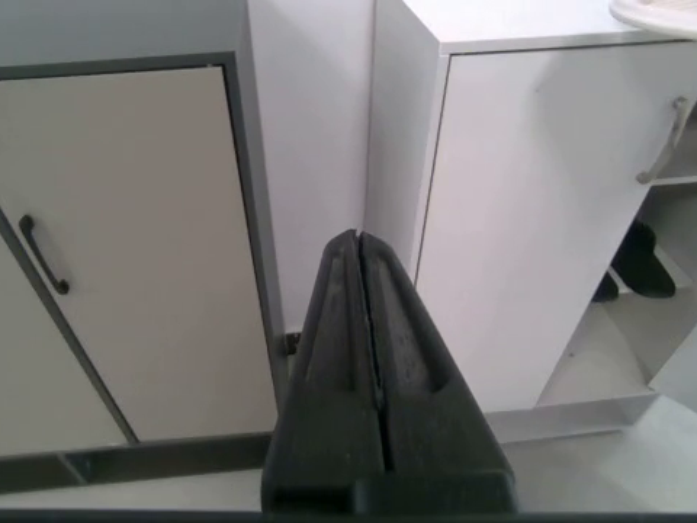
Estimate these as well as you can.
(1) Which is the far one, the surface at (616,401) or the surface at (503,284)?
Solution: The surface at (616,401).
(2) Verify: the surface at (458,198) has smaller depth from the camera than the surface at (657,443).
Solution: Yes.
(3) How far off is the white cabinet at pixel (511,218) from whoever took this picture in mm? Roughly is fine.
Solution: 553 millimeters.
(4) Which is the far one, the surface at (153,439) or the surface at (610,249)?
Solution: The surface at (153,439).
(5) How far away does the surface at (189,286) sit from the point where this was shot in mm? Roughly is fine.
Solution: 563 millimeters.
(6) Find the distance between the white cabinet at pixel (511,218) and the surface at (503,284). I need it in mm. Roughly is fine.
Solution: 107 millimeters.
